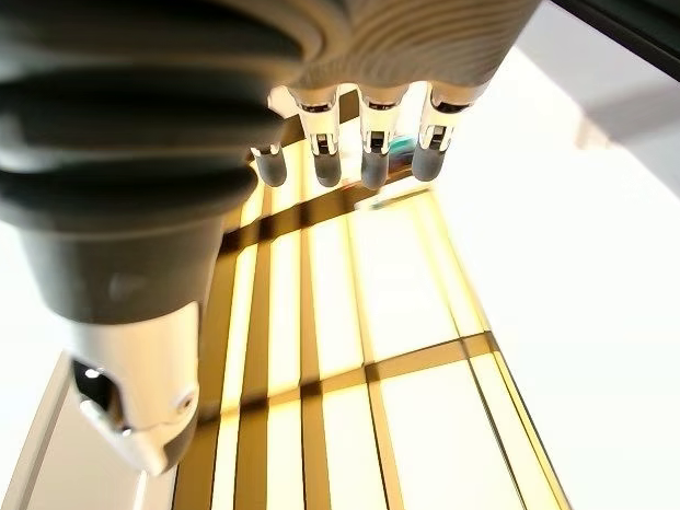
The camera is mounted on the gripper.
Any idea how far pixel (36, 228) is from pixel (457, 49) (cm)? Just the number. 8
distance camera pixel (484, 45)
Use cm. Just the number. 8
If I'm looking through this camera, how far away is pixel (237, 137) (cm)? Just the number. 5
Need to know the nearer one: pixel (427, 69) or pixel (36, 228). pixel (36, 228)
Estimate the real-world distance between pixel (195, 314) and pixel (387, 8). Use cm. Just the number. 7
